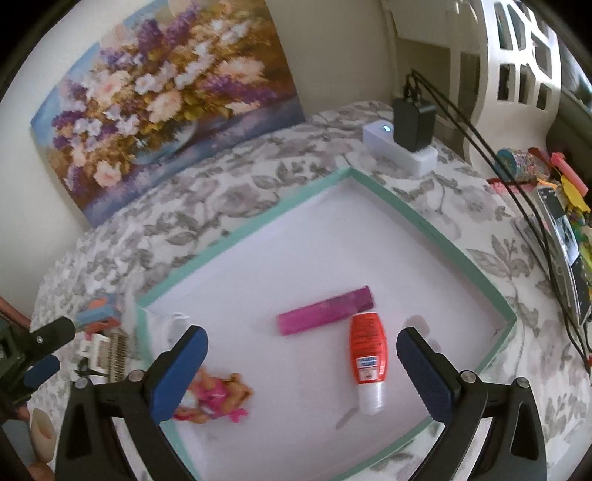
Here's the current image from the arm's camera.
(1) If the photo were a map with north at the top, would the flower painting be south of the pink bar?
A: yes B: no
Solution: B
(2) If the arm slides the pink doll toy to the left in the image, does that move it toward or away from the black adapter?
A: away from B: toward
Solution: A
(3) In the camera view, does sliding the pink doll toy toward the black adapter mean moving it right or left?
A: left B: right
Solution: B
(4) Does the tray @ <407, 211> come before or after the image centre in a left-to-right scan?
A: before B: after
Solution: B
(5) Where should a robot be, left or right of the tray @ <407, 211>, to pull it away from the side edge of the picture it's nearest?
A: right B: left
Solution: B
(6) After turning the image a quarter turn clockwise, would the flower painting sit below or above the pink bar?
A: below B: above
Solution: B
